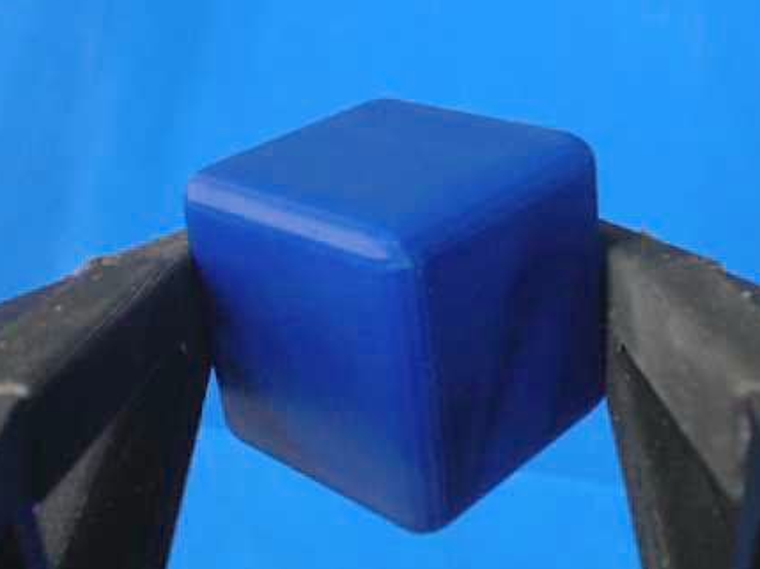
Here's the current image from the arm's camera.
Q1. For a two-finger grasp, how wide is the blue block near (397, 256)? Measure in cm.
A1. Roughly 4.5 centimeters.

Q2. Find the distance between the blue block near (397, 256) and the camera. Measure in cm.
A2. That's 11.2 centimeters.

